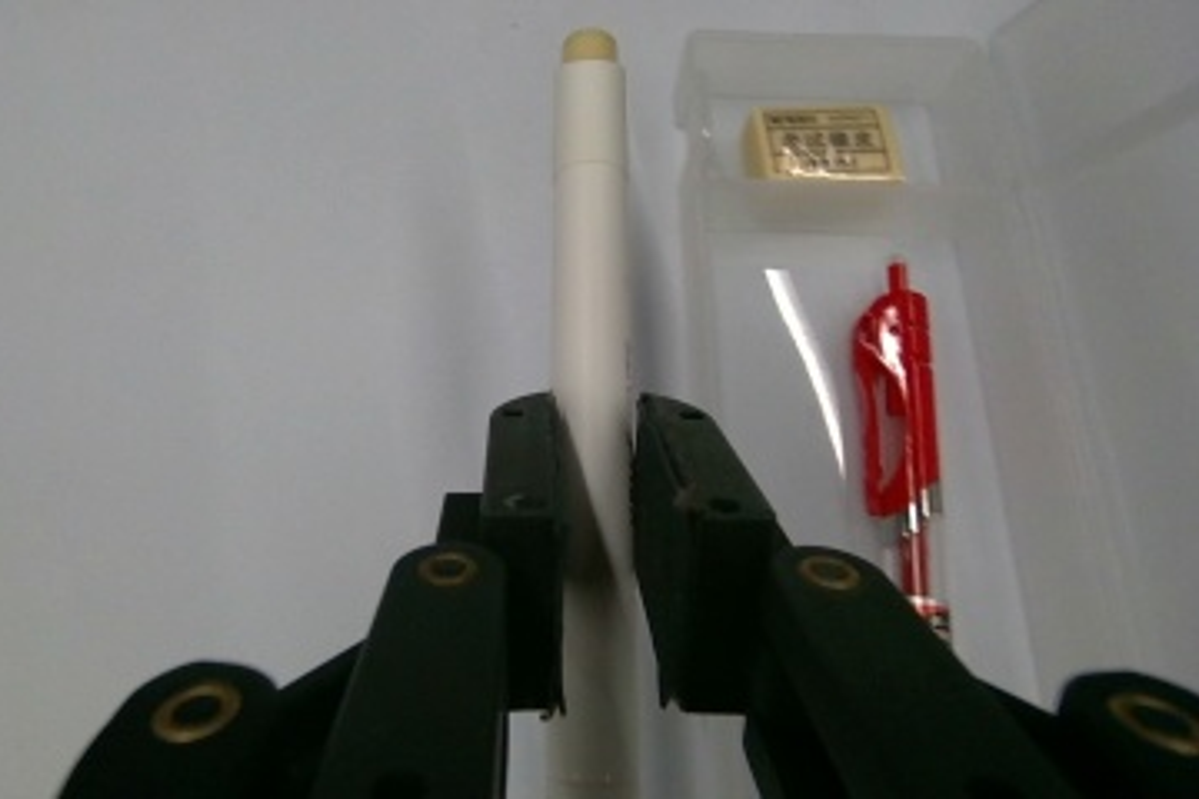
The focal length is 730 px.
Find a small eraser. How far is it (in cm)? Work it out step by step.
Pixel: (830, 141)
Endpoints: (744, 143), (894, 143)
Apparent size = 894 - 744 = 150 px
Physical size ≈ 3.5 cm
Depth = focal length · physical size / apparent size = 730 · 3.5 / 150 = 17.0 cm
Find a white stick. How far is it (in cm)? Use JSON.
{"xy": [594, 734], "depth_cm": 8.7}
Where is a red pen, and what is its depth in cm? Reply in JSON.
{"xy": [894, 357], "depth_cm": 15.7}
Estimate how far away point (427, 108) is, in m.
0.188
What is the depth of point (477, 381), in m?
0.164
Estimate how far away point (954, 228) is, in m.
0.179
